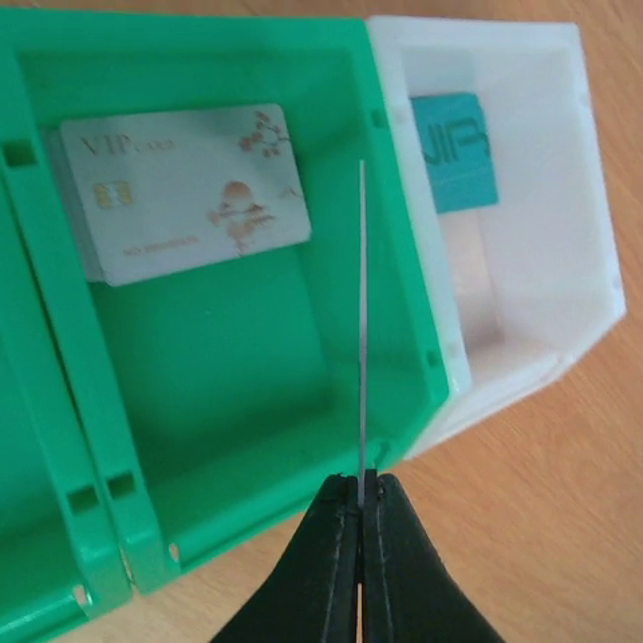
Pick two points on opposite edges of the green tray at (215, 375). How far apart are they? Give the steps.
True size ~ 11.9 cm
Edges: (44, 303), (404, 198)
Apparent size = sqrt((404 - 44)**2 + (303 - 198)**2) = 375 px
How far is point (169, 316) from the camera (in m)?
0.220
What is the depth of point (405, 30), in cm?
18.9
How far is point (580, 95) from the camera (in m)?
0.243
